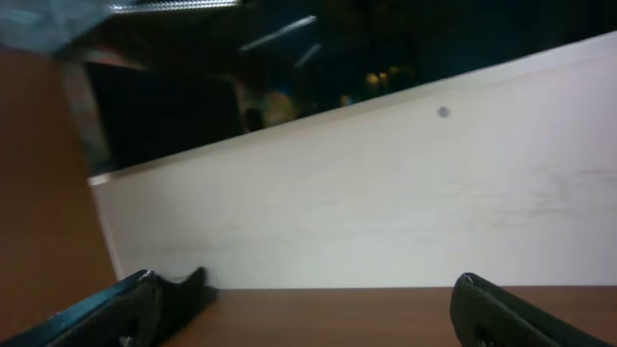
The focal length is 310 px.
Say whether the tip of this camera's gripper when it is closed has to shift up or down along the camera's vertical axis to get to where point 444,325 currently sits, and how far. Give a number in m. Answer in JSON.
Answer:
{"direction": "down", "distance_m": 0.214}

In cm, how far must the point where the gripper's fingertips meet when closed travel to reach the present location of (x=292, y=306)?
64.1

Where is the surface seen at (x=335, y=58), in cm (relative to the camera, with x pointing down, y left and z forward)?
(-26.9, -7.2, 73.8)

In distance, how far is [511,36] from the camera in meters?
0.59

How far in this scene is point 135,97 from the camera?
1.02 metres

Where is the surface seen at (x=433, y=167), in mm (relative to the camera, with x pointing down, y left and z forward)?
(-10, -243, 595)

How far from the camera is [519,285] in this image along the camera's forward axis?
0.56m

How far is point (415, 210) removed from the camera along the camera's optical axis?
0.62m

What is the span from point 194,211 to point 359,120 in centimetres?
51.8

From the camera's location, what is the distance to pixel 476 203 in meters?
0.57

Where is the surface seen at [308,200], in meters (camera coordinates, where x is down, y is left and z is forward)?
(0.065, -0.007, 0.713)

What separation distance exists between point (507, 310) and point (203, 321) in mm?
756

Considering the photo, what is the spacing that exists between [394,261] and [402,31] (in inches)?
19.38

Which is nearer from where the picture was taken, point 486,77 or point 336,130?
point 486,77

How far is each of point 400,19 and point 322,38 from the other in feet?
0.59

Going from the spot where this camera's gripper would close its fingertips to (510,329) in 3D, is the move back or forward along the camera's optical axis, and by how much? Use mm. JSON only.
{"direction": "back", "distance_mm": 25}

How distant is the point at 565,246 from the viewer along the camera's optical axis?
0.52 m

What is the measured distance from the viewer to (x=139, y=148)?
41.15 inches

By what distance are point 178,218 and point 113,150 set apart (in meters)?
0.43

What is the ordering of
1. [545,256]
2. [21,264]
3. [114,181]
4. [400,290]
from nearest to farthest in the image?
[545,256] → [400,290] → [21,264] → [114,181]

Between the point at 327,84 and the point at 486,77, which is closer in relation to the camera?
the point at 486,77

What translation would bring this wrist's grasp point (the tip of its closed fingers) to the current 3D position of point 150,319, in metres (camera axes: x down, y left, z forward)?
(0.008, 0.044, -0.005)

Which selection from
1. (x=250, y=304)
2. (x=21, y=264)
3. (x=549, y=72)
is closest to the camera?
(x=549, y=72)

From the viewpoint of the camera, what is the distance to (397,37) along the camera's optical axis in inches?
26.62

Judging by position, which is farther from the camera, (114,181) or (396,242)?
(114,181)

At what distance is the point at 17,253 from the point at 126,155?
1.307ft

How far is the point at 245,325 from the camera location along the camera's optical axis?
0.65 m
